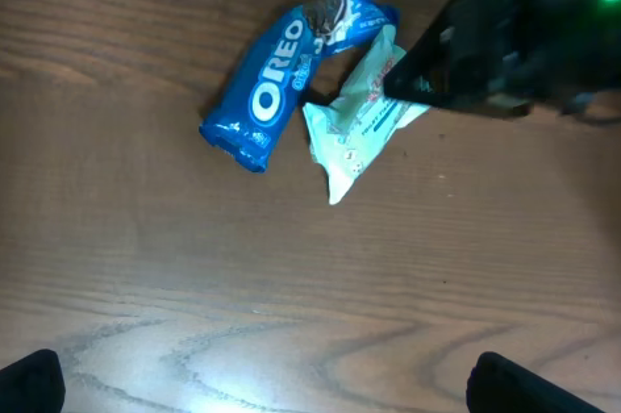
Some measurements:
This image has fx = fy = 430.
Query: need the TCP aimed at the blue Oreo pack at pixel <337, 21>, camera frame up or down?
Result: up
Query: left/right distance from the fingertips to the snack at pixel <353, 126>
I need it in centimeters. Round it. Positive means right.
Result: 7
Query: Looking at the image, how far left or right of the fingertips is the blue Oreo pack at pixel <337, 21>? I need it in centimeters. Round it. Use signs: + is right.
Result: 6
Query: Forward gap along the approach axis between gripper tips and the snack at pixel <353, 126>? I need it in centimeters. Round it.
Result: 25
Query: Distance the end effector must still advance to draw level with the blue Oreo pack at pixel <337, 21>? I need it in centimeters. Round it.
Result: 28
